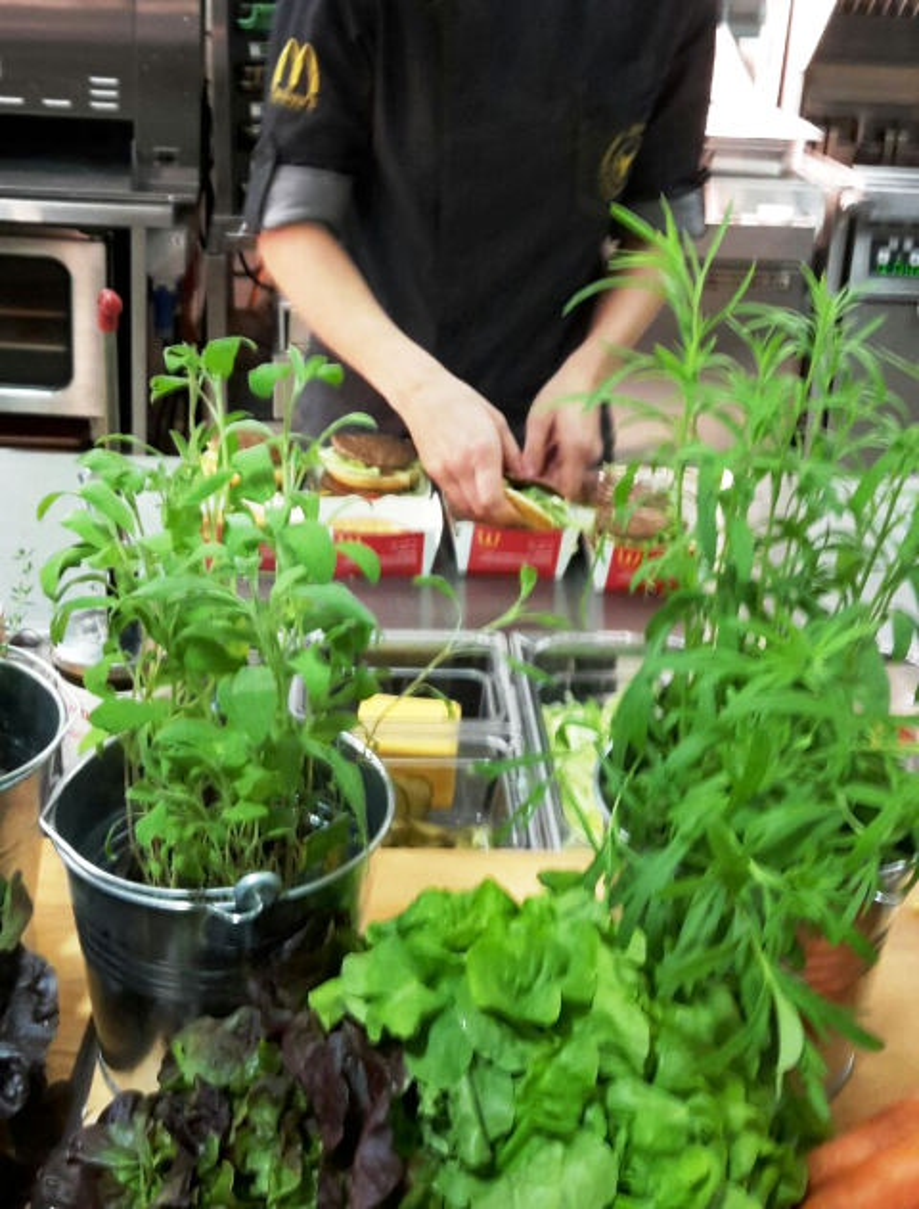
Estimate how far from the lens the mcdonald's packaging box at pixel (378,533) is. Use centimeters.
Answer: Somewhere near 149.0cm.
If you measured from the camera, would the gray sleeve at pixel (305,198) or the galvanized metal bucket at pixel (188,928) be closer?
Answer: The galvanized metal bucket.
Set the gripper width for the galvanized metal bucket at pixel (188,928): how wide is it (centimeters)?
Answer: roughly 14.8cm
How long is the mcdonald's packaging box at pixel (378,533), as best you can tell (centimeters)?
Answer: Approximately 14.5cm.
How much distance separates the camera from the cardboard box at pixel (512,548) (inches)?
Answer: Depth: 60.1in.
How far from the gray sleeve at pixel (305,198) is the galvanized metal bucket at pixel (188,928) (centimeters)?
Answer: Estimated: 90.3cm.
